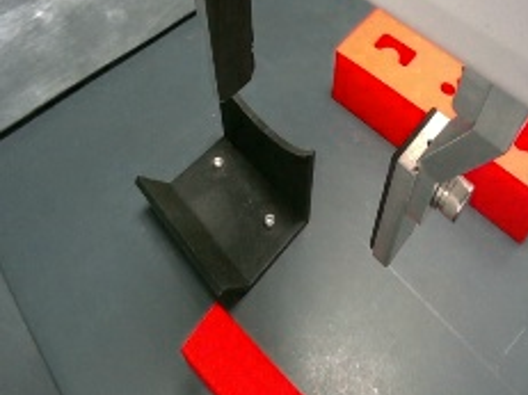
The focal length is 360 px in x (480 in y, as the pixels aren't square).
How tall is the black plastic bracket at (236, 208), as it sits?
5.9 centimetres
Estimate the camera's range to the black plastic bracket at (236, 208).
34.1 centimetres
